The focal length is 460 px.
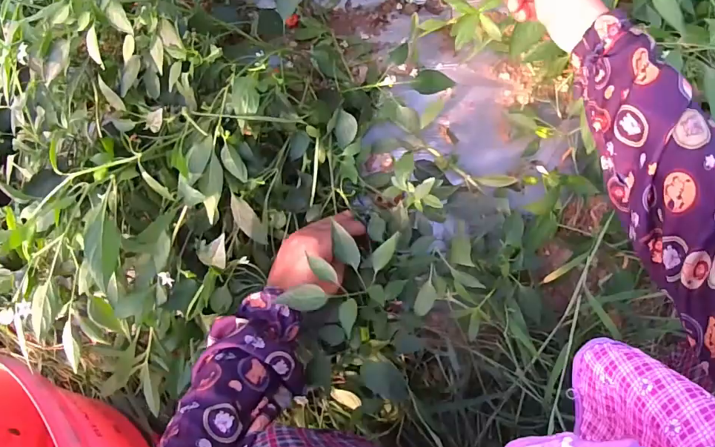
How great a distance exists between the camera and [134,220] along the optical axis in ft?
1.668

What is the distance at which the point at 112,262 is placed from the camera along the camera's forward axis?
15.06 inches

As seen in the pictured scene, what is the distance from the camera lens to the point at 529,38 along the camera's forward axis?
1.501 ft

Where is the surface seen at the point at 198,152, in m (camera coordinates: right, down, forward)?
(-0.171, -0.068, 0.459)

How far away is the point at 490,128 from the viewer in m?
0.658

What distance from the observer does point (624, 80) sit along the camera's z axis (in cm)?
30.9

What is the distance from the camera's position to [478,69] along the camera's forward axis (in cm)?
67.7

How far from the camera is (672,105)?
0.923 feet

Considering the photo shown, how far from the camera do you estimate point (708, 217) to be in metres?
0.256

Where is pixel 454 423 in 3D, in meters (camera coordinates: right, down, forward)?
(0.129, 0.303, 0.627)

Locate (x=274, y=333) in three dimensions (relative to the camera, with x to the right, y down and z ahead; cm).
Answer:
(-8.8, 11.2, 45.5)

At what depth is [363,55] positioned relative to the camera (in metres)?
0.715
